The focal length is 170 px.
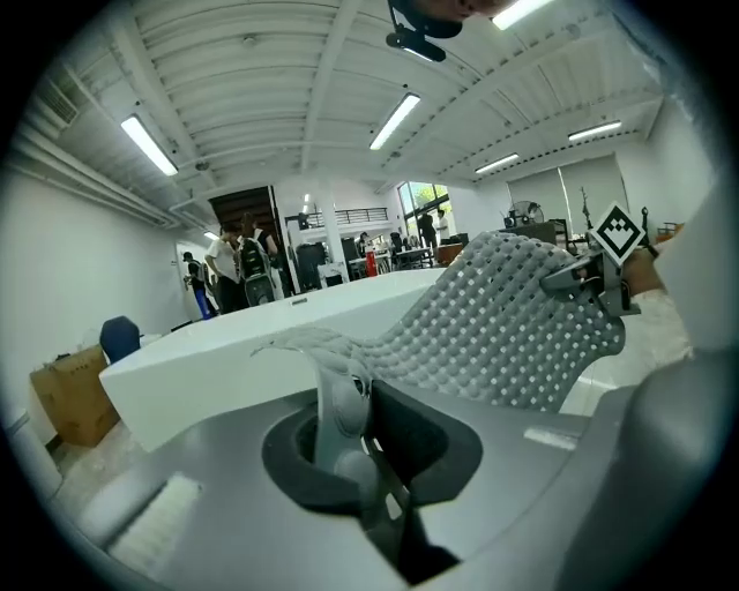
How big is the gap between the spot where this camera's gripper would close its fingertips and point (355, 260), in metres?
3.344

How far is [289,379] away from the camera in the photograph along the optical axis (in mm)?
380

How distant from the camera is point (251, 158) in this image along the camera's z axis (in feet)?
6.859

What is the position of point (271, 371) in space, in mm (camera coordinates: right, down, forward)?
(-229, 183, 364)

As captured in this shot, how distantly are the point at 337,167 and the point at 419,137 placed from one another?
1.681 m

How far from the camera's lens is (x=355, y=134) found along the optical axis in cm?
223.1

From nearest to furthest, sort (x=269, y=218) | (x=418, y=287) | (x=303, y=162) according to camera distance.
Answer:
(x=418, y=287), (x=303, y=162), (x=269, y=218)

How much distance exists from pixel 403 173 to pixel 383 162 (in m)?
0.616

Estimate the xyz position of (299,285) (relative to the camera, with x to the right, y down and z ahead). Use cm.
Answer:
(-133.7, -16.4, 325.7)

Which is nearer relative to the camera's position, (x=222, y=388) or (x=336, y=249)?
(x=222, y=388)

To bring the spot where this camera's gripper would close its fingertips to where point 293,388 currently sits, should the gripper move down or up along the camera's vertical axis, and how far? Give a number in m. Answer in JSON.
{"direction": "down", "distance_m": 0.183}

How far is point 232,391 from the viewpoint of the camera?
0.327 metres

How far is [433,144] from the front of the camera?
2.716 meters

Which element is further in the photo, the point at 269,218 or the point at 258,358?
the point at 269,218

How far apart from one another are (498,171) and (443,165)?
2.197 metres

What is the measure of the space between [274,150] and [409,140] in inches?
93.27

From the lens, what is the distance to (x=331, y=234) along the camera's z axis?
3.152 metres

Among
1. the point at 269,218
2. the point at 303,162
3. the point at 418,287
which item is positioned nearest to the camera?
the point at 418,287

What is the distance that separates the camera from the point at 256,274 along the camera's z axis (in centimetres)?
169.8

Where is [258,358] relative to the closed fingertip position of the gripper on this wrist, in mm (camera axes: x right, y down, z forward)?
(-263, 96, 241)

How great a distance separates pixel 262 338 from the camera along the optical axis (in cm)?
35.0

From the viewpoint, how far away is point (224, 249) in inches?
67.15

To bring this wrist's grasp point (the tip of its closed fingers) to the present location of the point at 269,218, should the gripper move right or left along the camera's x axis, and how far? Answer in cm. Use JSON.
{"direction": "left", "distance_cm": 226.3}

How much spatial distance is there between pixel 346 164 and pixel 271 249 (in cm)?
262.2

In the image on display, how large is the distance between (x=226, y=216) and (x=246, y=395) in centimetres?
416.3

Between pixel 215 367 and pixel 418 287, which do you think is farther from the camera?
pixel 418 287

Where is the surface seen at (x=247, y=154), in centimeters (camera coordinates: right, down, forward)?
(-188.4, -219.3, 195.1)
